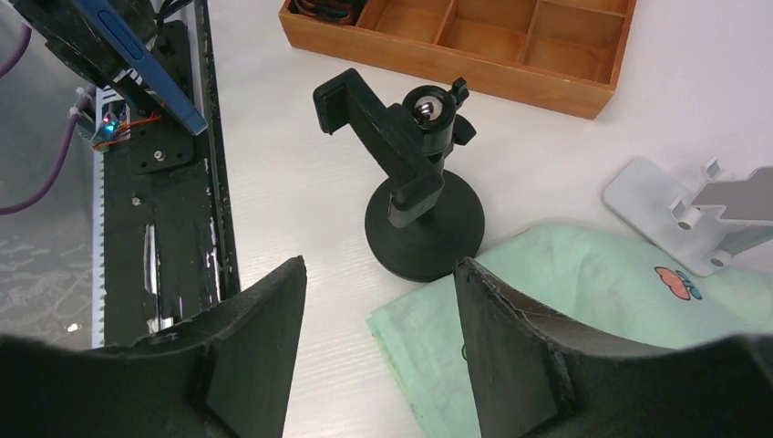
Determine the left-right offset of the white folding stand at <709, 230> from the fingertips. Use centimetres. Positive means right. +28.6
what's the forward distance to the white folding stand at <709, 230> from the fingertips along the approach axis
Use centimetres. 12.8
